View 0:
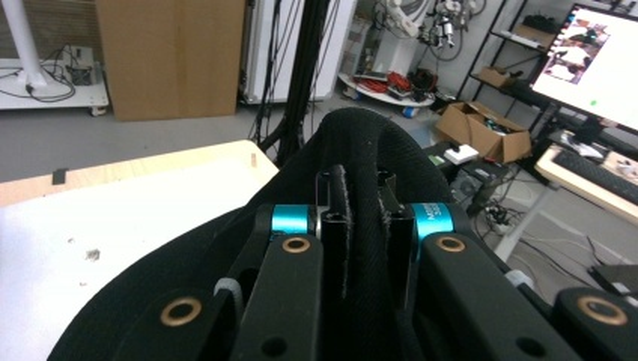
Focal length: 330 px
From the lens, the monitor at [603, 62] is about 1.25 meters away.
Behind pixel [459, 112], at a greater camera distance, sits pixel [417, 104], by 0.39 meters.
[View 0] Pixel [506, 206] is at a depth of 2.11 meters.
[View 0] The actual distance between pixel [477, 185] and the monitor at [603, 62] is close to 0.69 meters.
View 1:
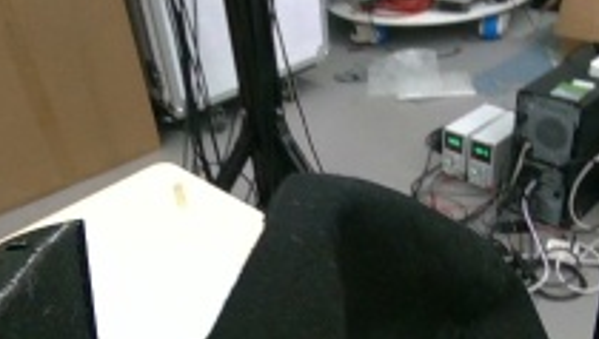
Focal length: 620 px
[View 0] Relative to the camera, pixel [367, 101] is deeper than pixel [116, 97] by 1.12 meters.
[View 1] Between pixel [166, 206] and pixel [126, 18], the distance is 1.47 meters.
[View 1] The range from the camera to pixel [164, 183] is 0.77 meters.
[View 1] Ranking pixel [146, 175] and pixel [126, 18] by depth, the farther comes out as pixel [126, 18].
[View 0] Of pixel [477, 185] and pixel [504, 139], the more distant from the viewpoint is pixel [504, 139].
